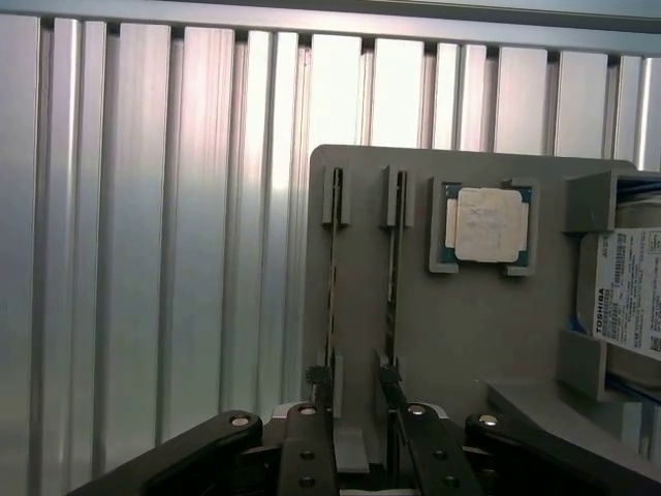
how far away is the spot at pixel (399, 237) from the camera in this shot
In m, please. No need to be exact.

About 0.23 m

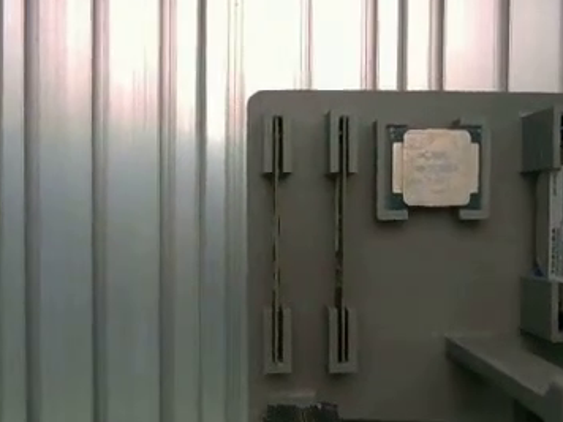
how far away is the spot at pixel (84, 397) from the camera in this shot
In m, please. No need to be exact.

About 0.36 m

